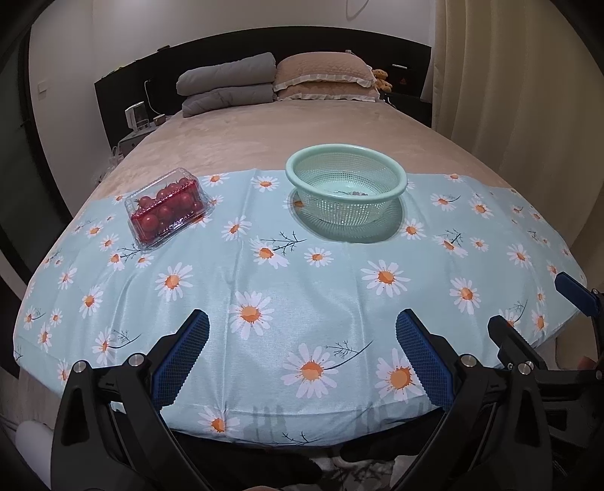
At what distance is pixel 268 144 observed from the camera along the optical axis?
2.144 ft

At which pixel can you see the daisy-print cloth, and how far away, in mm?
[302, 286], 299 mm

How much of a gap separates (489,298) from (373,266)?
0.656 ft

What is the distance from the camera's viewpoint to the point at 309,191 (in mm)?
327

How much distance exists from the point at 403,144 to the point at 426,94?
1464 millimetres

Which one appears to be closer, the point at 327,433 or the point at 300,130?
the point at 327,433

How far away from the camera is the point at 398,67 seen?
1405 millimetres

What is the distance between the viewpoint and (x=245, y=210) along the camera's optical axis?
1.335 ft

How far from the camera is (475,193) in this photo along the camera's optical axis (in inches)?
17.55

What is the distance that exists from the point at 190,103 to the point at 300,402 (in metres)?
1.583

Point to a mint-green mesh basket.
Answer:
(345,183)

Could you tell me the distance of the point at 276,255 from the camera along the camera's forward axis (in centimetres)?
33.7

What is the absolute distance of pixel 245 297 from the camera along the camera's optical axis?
0.934ft

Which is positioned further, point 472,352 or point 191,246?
point 191,246

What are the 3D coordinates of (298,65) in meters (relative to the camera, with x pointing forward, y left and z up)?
(1.179, 0.017, 1.173)

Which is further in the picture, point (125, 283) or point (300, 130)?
point (300, 130)

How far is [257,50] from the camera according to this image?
4.144ft

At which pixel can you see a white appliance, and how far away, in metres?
(135, 117), 1.222 metres

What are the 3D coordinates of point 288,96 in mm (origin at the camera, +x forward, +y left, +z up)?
(1279, 83, 965)

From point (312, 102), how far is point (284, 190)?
1.030 meters
